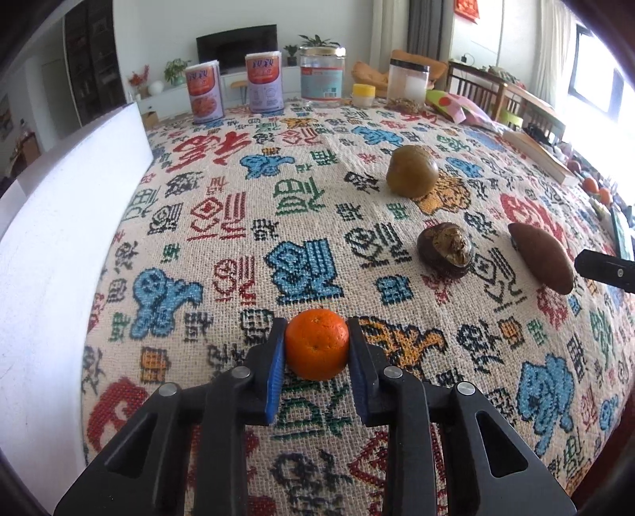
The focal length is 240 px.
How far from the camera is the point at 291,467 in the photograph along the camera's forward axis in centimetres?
8.5

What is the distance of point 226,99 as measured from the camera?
209.2 cm

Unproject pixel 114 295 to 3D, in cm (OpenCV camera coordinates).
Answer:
(-15.4, 2.5, 14.1)

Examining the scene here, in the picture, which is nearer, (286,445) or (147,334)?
(286,445)

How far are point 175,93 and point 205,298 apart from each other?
9.584 ft

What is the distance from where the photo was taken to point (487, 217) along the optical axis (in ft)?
0.653

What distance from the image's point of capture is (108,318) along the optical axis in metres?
0.128

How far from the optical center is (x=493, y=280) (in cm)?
15.0

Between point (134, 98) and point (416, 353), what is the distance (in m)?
3.309

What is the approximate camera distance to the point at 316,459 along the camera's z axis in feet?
0.288

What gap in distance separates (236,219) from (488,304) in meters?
0.202

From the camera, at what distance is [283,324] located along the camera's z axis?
0.112 metres

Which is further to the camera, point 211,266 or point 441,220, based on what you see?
point 441,220

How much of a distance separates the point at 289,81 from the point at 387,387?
2858 mm

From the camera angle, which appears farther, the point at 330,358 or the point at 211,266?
the point at 211,266

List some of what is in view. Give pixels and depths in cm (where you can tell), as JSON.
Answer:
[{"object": "small orange", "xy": [316, 343], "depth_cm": 10.0}, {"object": "glass jar", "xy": [322, 77]}, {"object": "dark brown wrinkled fruit", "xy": [445, 250], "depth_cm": 14.1}, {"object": "round olive-green fruit", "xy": [413, 171], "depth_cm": 18.1}, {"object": "white board", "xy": [60, 222]}, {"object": "sweet potato", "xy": [542, 256]}]

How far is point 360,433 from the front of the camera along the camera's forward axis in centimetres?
9.5

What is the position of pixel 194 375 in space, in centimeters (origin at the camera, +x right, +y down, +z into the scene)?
(-6.5, 6.1, 11.2)
